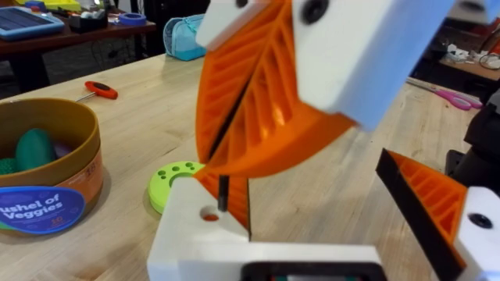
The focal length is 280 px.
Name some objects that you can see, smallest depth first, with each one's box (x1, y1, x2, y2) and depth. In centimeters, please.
- brown veggie bucket: [0, 98, 103, 235]; 26.8 cm
- green toy vegetable: [16, 129, 55, 171]; 29.8 cm
- lime green round object: [148, 161, 204, 214]; 35.6 cm
- orange screwdriver: [75, 81, 118, 102]; 55.0 cm
- light blue pouch: [163, 14, 206, 61]; 72.0 cm
- pink scissors: [406, 79, 483, 111]; 73.2 cm
- blue tape roll: [119, 12, 146, 26]; 126.0 cm

